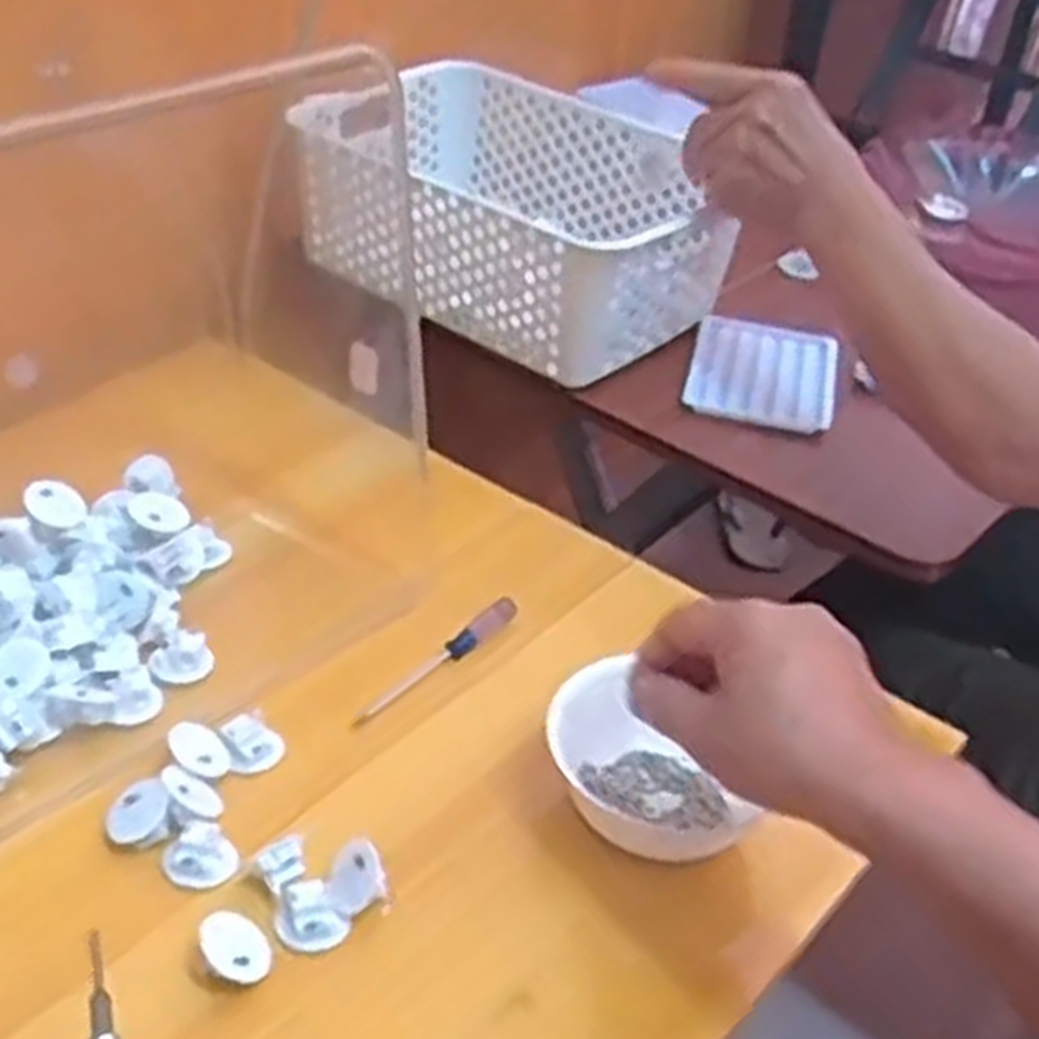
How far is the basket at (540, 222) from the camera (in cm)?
96.4
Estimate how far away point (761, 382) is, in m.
0.904
